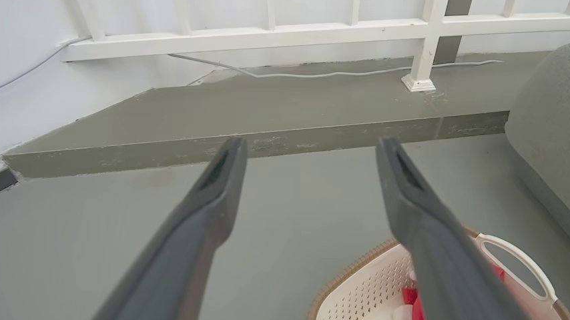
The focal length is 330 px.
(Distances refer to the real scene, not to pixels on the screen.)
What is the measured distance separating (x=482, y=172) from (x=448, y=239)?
777 mm

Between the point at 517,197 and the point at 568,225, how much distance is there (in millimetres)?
131

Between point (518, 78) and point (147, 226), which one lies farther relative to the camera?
point (518, 78)

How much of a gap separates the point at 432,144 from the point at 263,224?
0.466m

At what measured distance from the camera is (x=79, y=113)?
0.814 meters

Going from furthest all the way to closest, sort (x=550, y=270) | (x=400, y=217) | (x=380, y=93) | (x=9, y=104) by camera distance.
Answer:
(x=380, y=93) → (x=9, y=104) → (x=550, y=270) → (x=400, y=217)

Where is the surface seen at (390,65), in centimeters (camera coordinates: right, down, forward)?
(32.5, -29.4, 97.4)

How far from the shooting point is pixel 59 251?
64.1 cm

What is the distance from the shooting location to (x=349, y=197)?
697mm

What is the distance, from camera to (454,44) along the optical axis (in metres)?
0.964

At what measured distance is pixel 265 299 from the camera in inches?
21.87

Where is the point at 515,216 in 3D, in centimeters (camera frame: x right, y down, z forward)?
(46.2, 11.4, 63.9)

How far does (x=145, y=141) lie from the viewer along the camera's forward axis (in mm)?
751

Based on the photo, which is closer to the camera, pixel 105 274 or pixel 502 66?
pixel 105 274

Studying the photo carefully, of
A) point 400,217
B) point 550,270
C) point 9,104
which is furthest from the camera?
point 9,104

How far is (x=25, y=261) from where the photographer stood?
626 millimetres

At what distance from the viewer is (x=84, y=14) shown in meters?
0.669

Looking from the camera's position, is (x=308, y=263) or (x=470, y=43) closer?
(x=308, y=263)

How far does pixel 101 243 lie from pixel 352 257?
47.6cm

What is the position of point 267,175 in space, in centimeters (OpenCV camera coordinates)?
(-3.9, 3.4, 75.6)

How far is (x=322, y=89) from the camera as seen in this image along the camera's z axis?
0.885 m

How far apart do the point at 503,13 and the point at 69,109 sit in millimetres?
1101

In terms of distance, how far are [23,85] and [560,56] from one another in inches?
41.22
